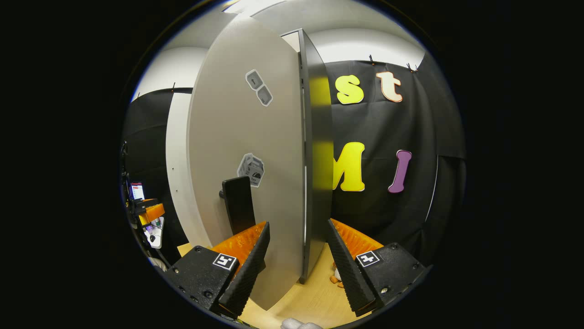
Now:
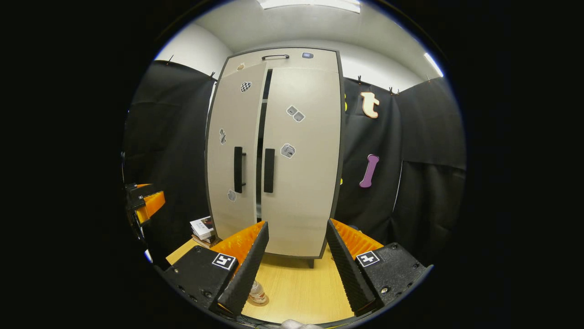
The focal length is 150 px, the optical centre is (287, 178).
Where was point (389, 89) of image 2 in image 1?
[407, 66]
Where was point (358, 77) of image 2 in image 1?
[370, 57]
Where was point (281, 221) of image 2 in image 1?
hidden
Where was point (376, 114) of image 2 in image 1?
[399, 97]
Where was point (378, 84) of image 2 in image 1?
[393, 62]
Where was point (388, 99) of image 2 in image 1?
[409, 77]
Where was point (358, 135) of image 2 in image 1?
[382, 125]
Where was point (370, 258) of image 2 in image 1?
on the gripper
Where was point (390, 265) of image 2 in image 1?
on the gripper
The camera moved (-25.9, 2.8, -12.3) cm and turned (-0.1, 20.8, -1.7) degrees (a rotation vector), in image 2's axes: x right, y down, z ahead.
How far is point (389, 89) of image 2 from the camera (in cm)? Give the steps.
Match in image 1: (407, 66)
Lens distortion: too large to triangulate
Depth by eye ≈ 95.8 cm
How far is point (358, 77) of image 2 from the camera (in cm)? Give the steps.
Match in image 1: (370, 57)
Lens distortion: too large to triangulate
Depth by eye ≈ 94.7 cm
